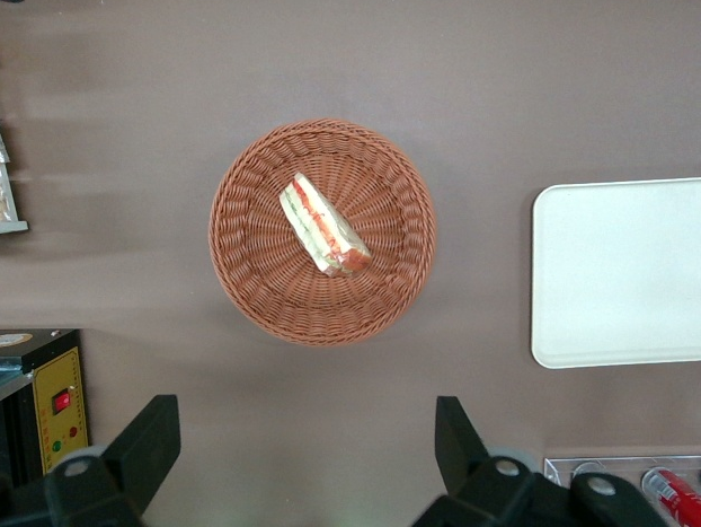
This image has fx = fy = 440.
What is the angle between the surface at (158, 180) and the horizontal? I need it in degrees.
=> 0
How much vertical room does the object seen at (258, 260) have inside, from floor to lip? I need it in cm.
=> 4.7
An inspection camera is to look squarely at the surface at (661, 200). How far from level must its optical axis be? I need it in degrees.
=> 90
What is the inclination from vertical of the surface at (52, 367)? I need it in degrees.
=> 1
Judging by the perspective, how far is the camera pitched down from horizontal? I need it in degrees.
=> 81
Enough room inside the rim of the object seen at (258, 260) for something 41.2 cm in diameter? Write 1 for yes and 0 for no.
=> 0
